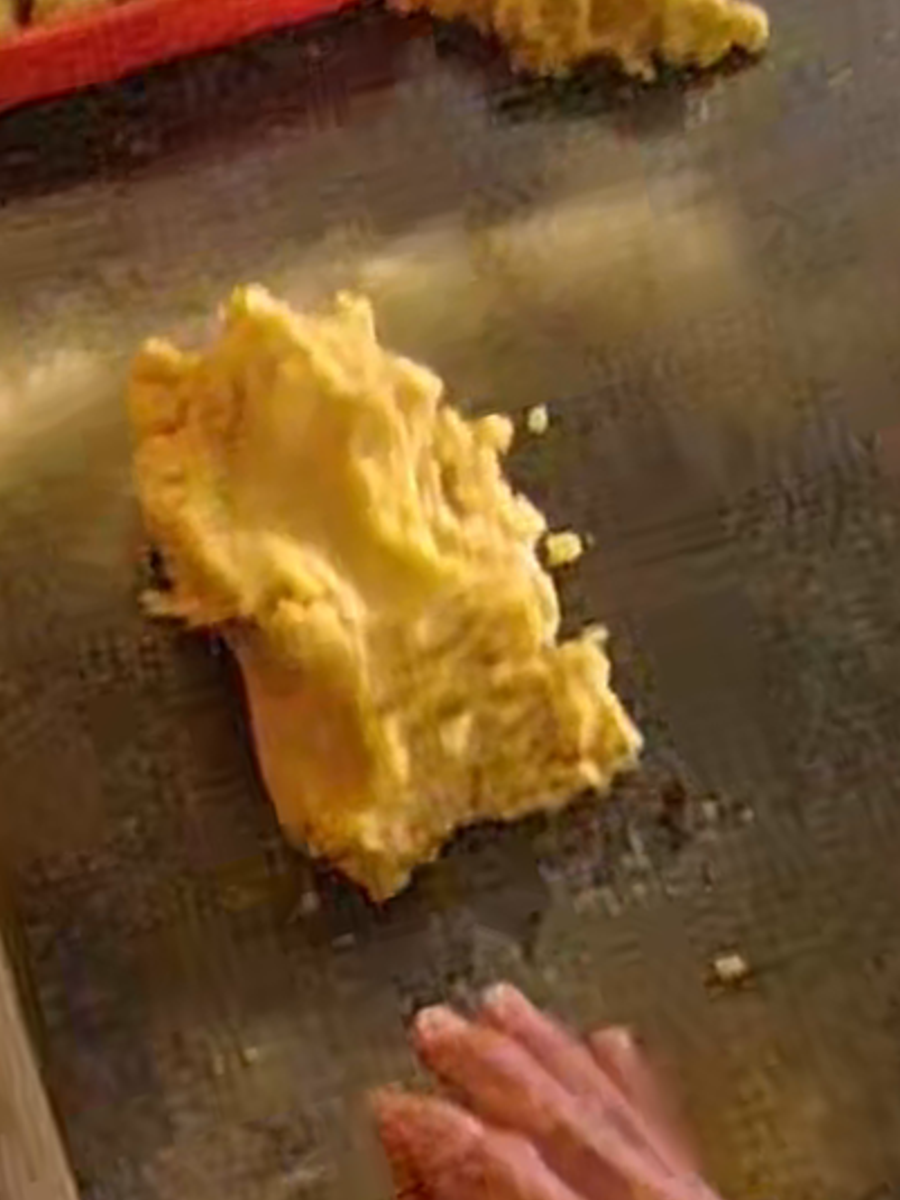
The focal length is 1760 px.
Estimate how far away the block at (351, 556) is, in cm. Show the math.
Edge pixels: (231, 294), (529, 818)
Real size: about 17.7 cm
Size in the image = sqrt((529 - 231)^2 + (818 - 294)^2) = 603 px
Distance = focal length * real size / size in the image = 1760 * 17.7 / 603 = 51.7 cm
